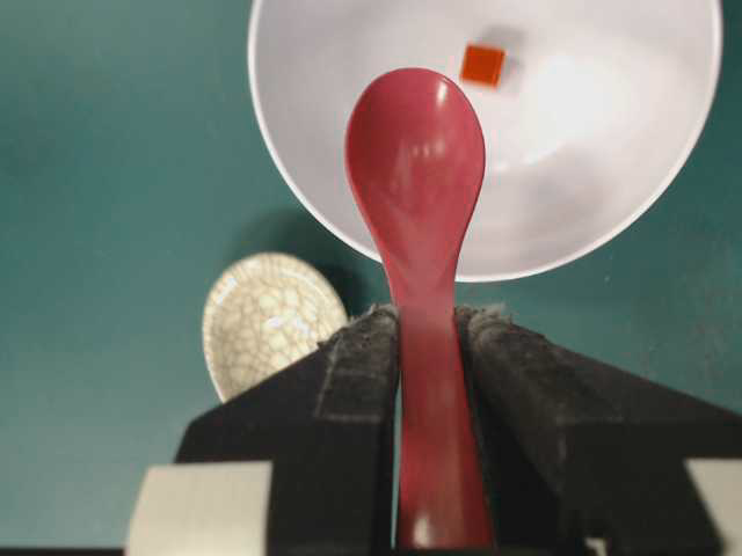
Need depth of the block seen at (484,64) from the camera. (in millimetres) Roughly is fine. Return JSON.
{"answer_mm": 292}
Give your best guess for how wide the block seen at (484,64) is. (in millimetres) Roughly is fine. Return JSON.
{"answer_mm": 15}
